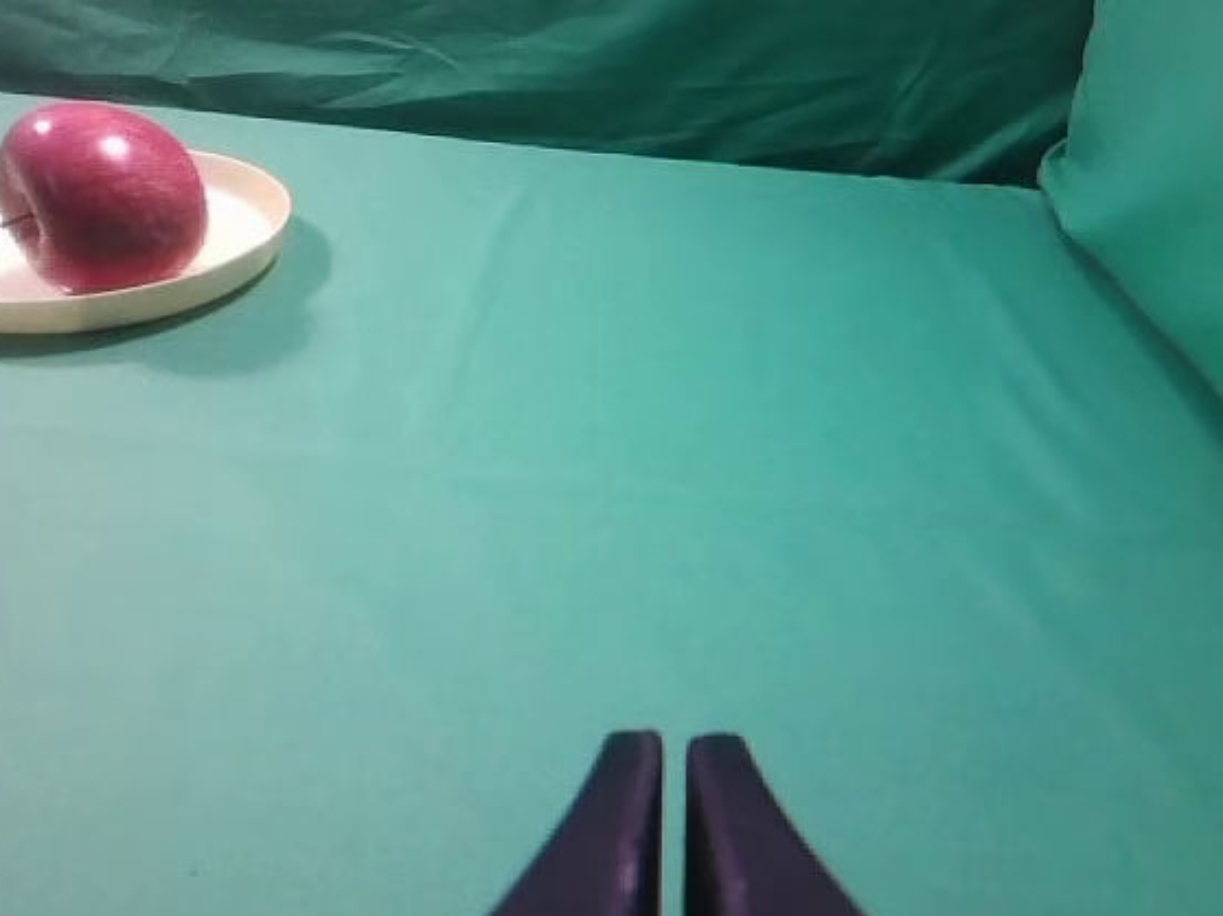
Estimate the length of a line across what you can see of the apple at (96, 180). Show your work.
Actual span ≈ 7.2 cm
Endpoints: (83, 103), (116, 288)
Span in pixels = √((116 − 83)² + (288 − 103)²) = 188 px
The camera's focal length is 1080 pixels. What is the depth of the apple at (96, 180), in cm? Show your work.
Distance = focal length × actual span ÷ span in pixels = 1080 × 7.2 ÷ 188 = 41.4 cm
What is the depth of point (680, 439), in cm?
40.0
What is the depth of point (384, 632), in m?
0.307
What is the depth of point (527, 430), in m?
0.397
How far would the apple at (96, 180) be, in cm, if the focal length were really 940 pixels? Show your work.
Distance = focal length × actual span ÷ span in pixels = 940 × 7.2 ÷ 188 = 36.0 cm
